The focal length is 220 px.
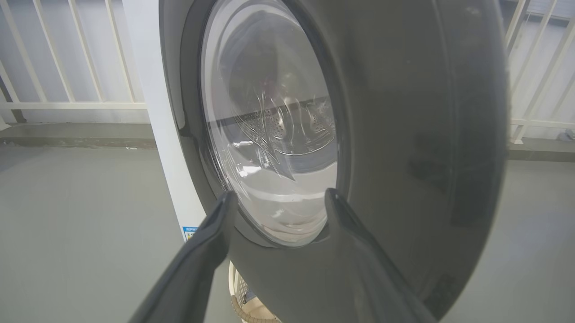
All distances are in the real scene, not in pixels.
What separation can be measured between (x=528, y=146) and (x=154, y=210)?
1948 millimetres

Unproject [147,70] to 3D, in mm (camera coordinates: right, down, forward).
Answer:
(-244, -150, 386)

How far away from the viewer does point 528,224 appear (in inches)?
30.77

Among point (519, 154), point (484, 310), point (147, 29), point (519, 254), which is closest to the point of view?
point (147, 29)

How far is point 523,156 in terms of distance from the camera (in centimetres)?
122.4

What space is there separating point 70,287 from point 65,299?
33mm

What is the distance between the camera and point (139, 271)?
57.7 centimetres

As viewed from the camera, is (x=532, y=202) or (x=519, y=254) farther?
(x=532, y=202)

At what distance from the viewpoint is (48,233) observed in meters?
0.67

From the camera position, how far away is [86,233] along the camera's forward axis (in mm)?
679

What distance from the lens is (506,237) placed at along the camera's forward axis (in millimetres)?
727

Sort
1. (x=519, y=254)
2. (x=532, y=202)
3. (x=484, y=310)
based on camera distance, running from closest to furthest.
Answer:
(x=484, y=310)
(x=519, y=254)
(x=532, y=202)

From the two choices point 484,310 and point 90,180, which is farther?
point 90,180

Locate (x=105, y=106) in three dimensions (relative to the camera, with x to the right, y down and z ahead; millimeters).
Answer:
(-961, -264, 1155)

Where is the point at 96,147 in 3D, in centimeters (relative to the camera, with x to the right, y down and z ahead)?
(-103.9, -4.2, 118.9)

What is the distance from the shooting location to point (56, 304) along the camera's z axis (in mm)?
483

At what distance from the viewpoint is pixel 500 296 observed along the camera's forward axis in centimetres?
54.0

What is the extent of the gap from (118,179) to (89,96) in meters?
0.54

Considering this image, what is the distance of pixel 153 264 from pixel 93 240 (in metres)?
0.23

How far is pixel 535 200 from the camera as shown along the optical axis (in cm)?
92.0

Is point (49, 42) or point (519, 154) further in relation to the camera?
point (519, 154)

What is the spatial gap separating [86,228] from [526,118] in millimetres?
2105

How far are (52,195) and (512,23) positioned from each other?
6.859 ft
